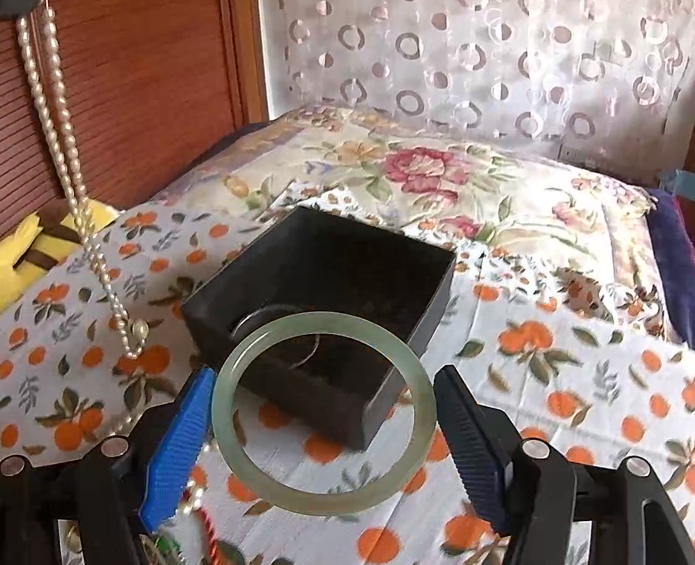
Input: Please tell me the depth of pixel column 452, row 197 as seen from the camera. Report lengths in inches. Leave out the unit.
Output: 36.9
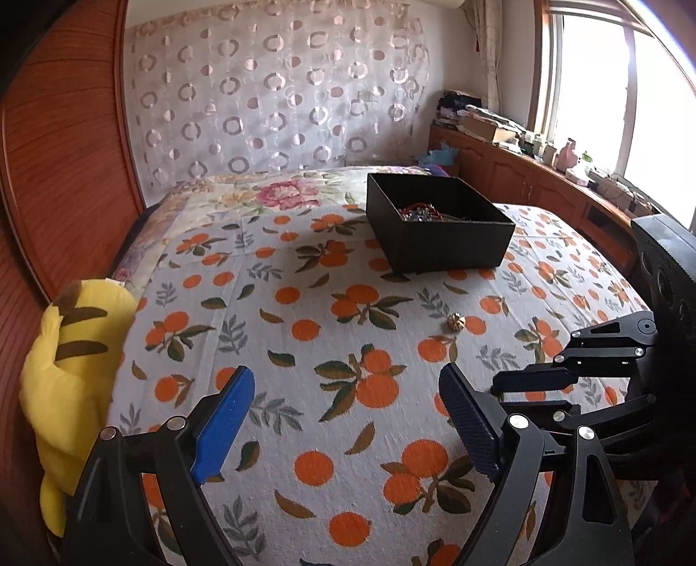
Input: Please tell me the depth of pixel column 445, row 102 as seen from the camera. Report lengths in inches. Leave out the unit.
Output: 66.4
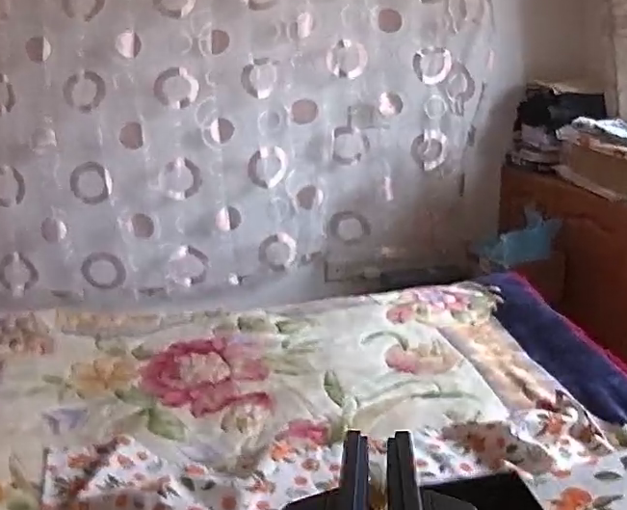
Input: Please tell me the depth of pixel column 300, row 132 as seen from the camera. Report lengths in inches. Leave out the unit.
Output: 83.9
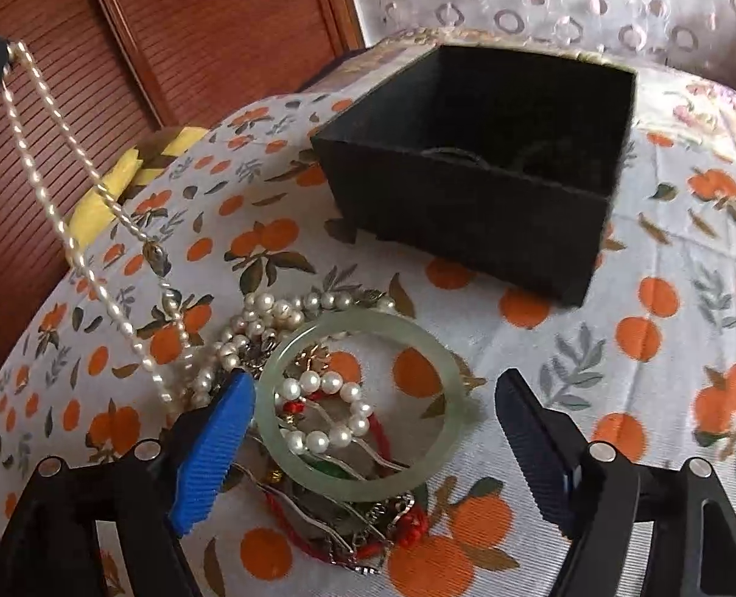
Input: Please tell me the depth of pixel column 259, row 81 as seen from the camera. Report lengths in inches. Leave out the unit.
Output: 35.6
